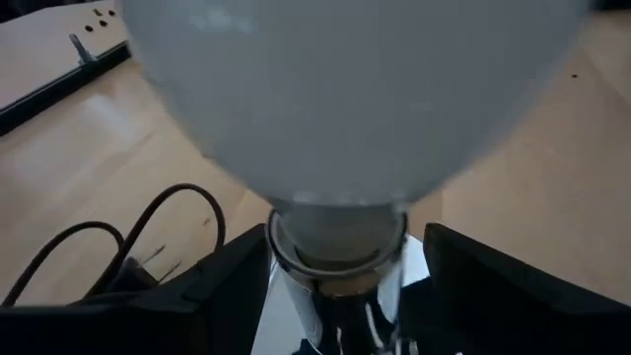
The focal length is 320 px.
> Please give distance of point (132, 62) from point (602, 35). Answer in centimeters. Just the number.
61.1
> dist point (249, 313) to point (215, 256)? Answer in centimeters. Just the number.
1.9
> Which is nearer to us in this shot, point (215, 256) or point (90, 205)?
point (215, 256)
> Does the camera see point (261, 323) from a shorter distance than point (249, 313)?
no
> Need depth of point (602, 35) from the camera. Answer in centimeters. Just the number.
31.7
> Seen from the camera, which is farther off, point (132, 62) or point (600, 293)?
point (132, 62)
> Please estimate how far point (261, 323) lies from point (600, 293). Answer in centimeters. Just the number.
15.8
